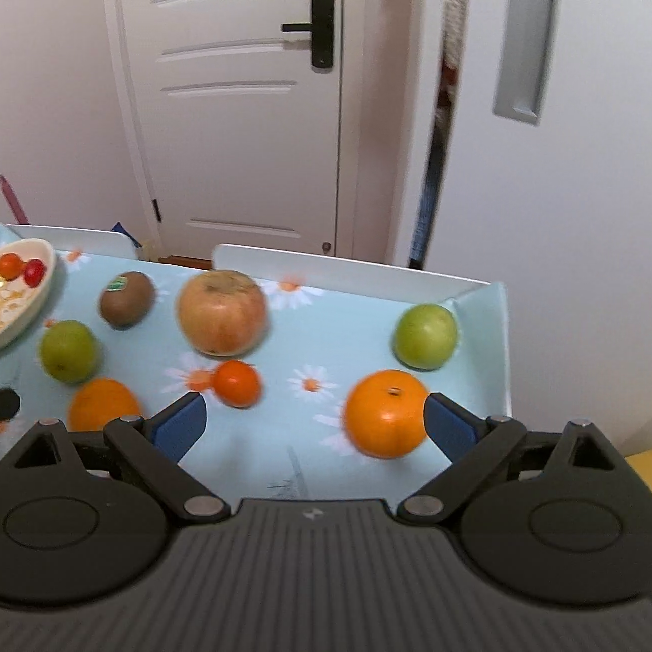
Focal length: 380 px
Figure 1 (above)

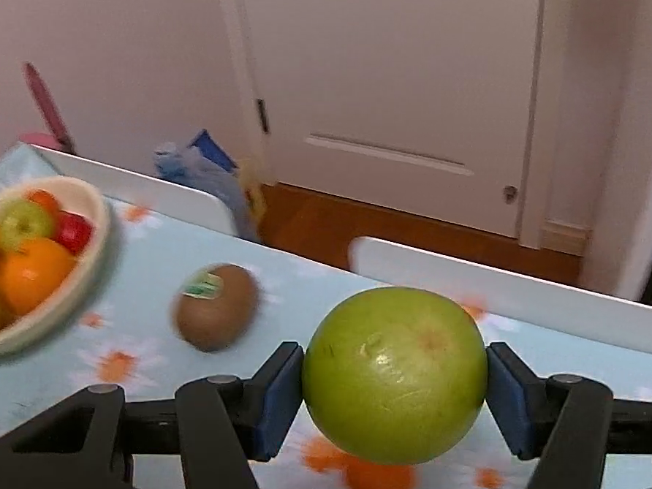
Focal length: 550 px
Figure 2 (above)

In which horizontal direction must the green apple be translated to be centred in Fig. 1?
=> left
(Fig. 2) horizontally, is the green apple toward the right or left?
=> left
